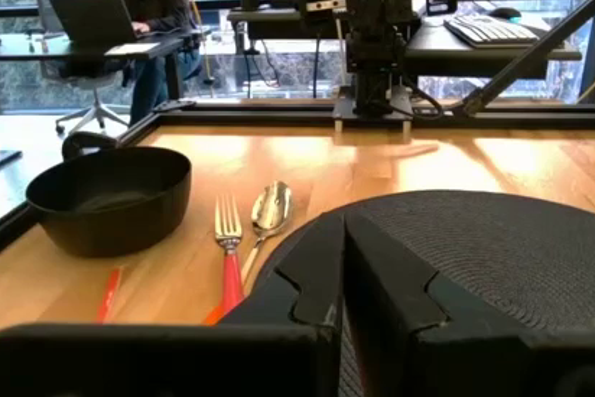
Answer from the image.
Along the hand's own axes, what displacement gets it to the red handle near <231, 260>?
6.5 cm left, 18.0 cm down and 27.0 cm forward
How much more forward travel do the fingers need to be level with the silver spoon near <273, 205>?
35.5 cm
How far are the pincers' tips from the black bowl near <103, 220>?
36.0 cm
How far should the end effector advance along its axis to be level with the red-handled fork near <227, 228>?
32.9 cm
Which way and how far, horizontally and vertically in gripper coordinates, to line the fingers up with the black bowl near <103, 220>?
18.0 cm left and 14.3 cm down
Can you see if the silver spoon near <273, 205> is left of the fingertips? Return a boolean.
True
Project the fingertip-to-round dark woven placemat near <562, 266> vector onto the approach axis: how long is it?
24.5 cm
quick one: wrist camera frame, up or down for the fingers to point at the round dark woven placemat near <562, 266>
Down
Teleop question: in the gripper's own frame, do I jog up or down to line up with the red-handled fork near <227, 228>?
Down
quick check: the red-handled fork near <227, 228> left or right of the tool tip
Left
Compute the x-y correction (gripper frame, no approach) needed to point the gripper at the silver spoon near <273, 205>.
3.1 cm left and 16.6 cm down
